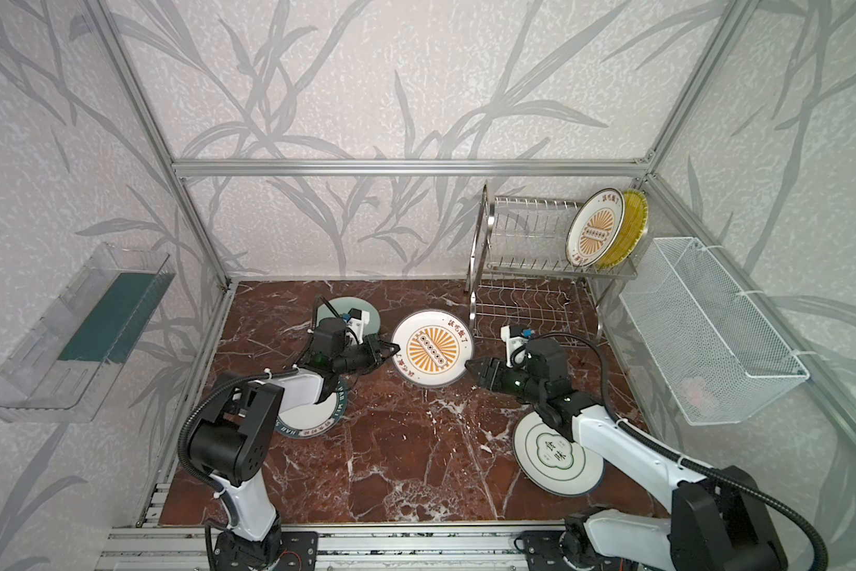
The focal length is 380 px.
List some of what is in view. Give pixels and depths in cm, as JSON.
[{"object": "yellow grid plate", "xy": [636, 211], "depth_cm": 80.7}, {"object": "white wire mesh basket", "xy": [735, 371], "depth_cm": 61.2}, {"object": "aluminium cage frame", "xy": [180, 168], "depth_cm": 96.1}]
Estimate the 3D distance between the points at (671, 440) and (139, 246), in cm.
133.9
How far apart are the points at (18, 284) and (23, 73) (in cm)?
33.1
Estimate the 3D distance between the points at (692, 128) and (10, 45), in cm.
128.5
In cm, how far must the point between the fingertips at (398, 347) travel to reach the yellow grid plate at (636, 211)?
59.1
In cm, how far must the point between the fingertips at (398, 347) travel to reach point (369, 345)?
11.0
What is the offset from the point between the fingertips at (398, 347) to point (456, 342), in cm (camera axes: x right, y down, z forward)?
13.7, -1.4, 0.0
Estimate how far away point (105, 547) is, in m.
0.764
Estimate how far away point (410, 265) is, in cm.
125.1
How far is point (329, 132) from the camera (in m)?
0.925
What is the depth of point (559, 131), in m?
0.928
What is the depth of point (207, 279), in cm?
119.7
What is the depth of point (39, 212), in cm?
62.8
